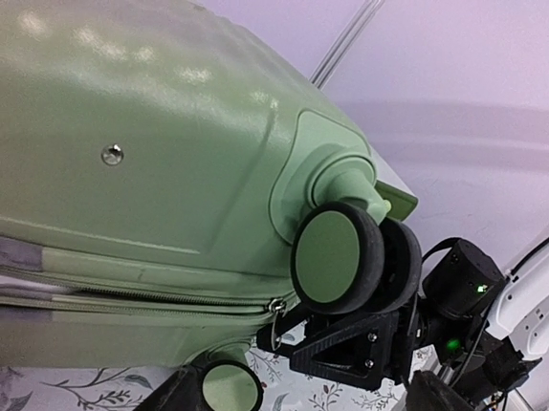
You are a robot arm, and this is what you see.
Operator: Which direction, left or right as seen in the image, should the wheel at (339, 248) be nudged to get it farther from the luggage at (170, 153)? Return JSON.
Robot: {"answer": "right"}
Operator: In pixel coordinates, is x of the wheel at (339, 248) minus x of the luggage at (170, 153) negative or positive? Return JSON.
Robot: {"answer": "positive"}
